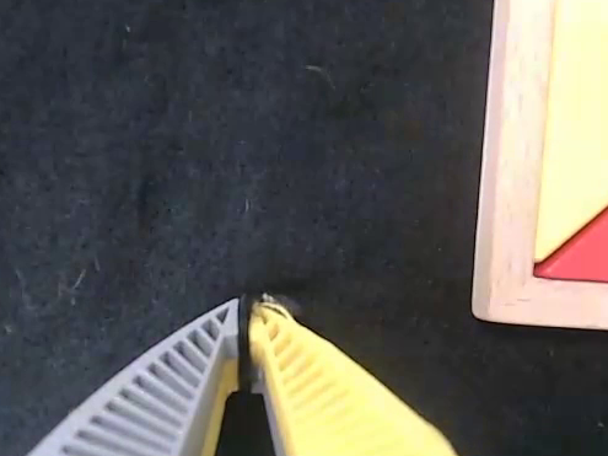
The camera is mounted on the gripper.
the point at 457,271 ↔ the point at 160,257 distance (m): 0.077
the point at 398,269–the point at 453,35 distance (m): 0.061
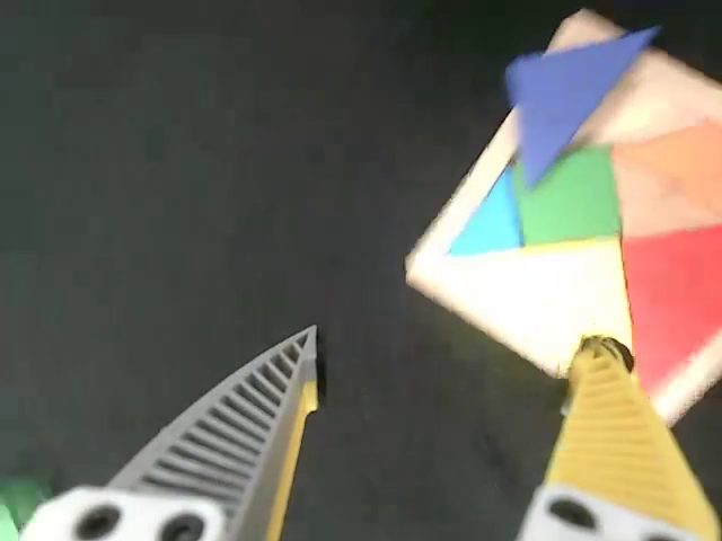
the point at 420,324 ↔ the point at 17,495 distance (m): 0.280
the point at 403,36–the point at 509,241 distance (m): 0.091
